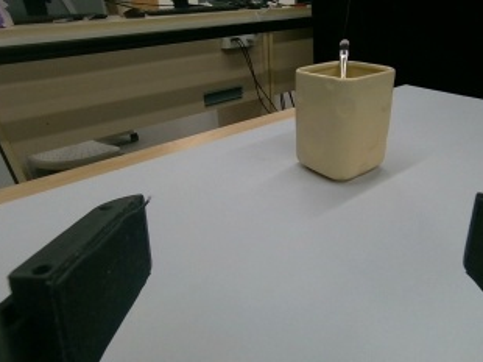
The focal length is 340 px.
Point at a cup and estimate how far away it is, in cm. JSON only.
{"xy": [341, 105], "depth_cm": 31.7}
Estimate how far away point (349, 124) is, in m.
0.33
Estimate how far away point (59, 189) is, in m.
0.38
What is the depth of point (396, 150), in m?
0.43
